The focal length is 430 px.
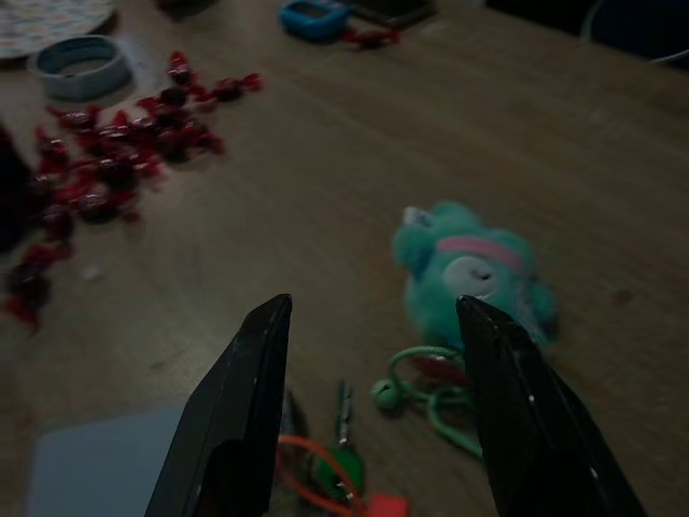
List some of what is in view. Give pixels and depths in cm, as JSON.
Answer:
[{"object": "keys", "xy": [339, 447], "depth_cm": 19.8}]

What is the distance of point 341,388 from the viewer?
21.4 cm

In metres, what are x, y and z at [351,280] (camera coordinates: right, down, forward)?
(0.004, 0.012, 0.256)

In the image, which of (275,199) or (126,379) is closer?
(126,379)

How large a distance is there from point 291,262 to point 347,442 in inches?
4.39

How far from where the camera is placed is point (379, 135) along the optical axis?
34.6 centimetres

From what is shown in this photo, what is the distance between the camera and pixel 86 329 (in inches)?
9.45

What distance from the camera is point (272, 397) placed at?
87 mm

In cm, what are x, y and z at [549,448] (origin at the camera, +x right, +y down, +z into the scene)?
(3.1, 2.9, 6.7)

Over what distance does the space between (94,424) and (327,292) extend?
0.434ft

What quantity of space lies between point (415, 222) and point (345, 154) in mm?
120

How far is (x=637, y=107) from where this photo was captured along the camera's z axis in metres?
0.367

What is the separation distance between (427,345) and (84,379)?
0.173 metres

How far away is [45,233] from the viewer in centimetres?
28.5

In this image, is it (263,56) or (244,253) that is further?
(263,56)

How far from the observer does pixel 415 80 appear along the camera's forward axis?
398 mm

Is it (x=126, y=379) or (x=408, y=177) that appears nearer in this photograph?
(x=126, y=379)

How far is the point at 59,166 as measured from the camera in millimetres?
325
